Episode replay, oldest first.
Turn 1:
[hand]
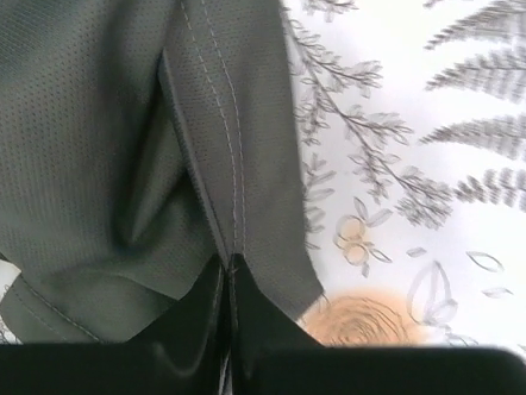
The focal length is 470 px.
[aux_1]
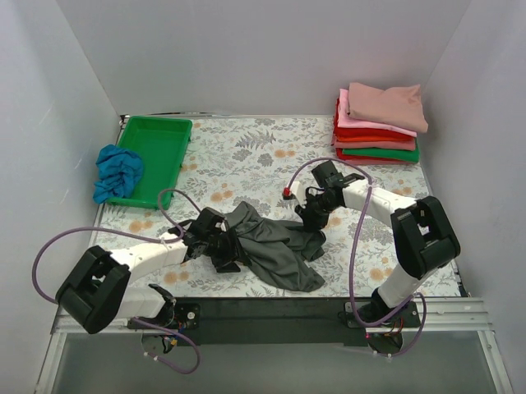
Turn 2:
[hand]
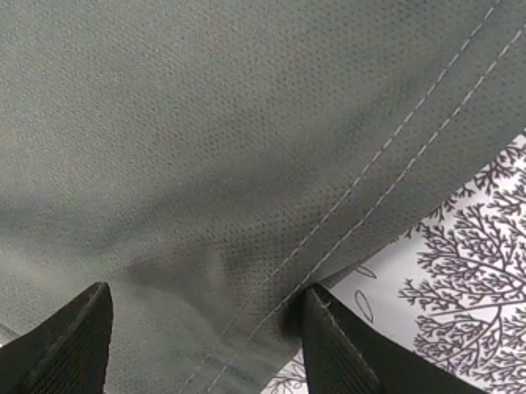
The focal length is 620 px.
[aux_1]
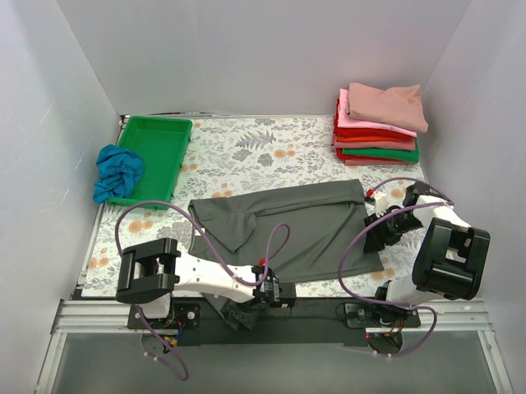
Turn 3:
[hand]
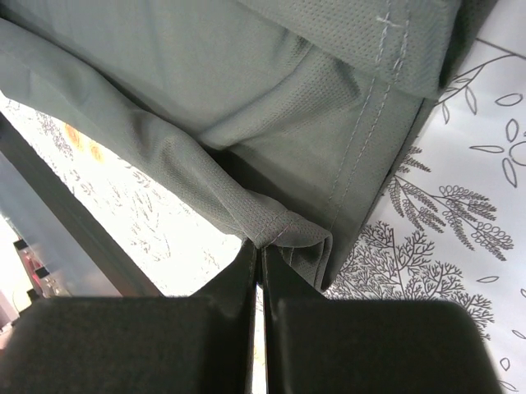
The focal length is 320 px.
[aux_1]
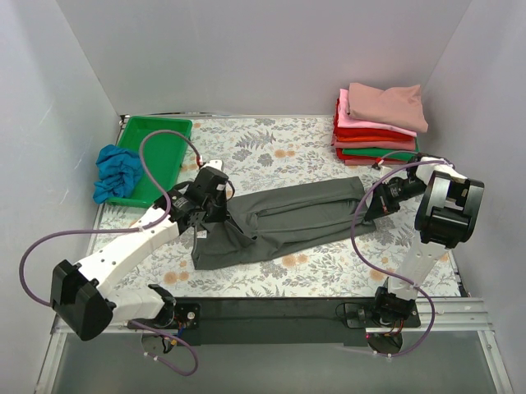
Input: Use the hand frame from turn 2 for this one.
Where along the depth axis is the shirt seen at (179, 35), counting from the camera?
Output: approx. 13.8 cm
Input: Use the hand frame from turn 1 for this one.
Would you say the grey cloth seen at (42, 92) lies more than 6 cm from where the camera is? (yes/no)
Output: yes
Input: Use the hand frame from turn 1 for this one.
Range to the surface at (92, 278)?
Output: approx. 16.6 cm
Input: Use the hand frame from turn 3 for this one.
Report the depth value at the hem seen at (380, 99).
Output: approx. 11.9 cm
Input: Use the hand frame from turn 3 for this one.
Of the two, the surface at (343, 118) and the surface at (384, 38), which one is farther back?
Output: the surface at (343, 118)
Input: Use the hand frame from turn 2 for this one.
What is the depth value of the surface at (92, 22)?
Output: approx. 14.3 cm
